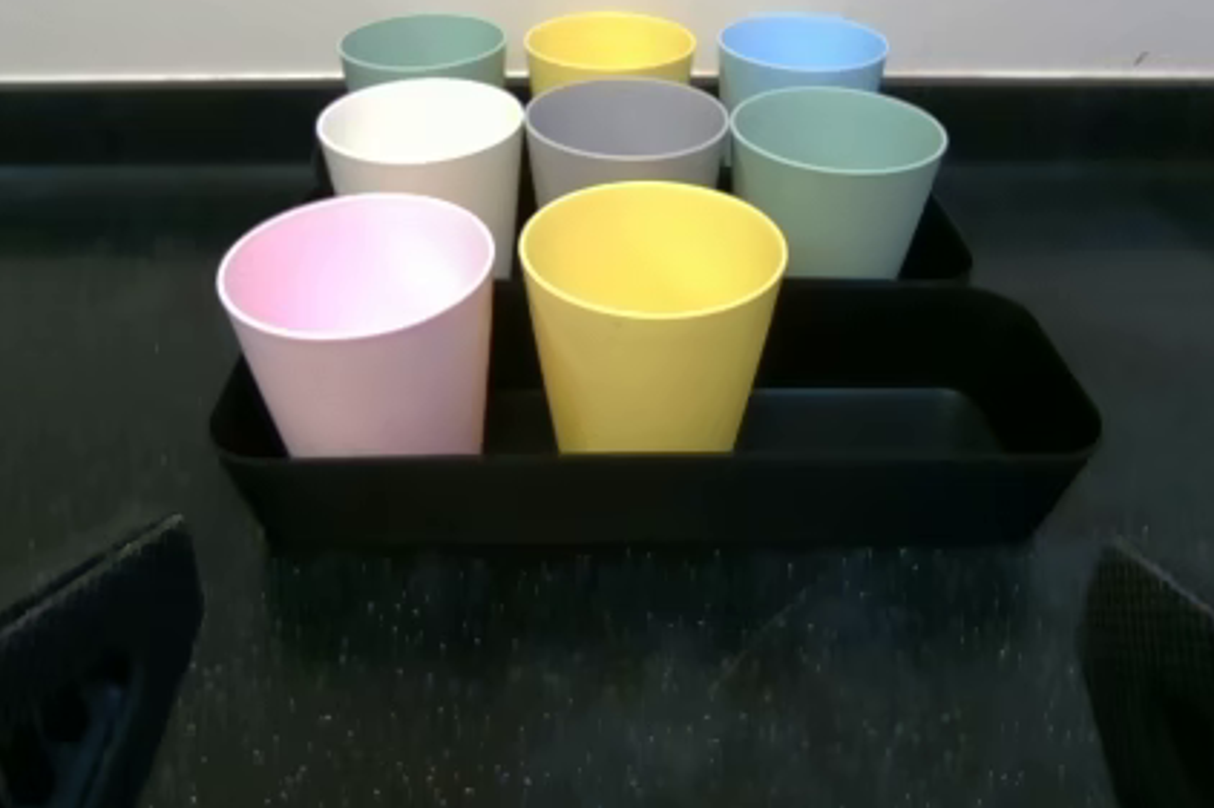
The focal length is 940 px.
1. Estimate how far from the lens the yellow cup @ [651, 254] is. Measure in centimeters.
~29.8 cm
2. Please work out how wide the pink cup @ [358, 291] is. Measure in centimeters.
~6.6 cm
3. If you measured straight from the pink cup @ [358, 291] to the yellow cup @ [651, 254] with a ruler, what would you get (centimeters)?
~9.3 cm
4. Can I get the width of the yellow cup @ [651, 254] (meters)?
~0.063 m
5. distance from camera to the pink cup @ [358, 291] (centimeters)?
~29.4 cm
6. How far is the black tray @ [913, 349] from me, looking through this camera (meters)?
~0.331 m
